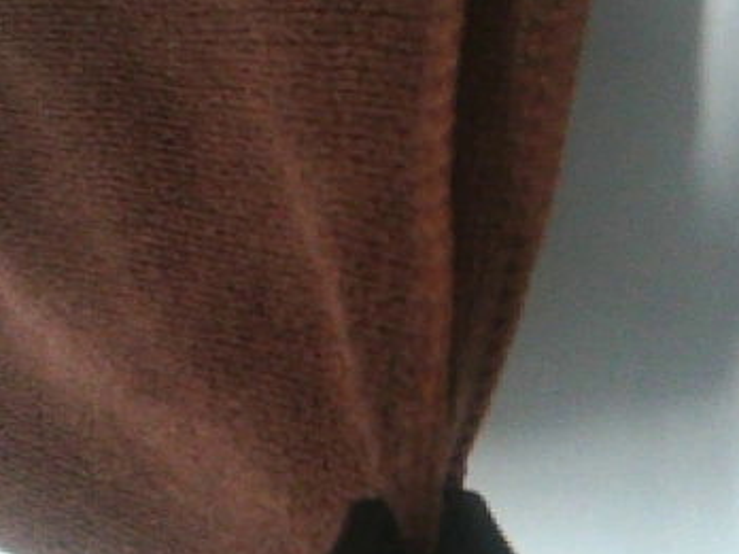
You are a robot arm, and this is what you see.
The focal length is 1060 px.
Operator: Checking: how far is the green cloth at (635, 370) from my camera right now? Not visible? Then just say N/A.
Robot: N/A
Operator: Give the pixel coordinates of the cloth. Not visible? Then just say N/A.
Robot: (109, 168)
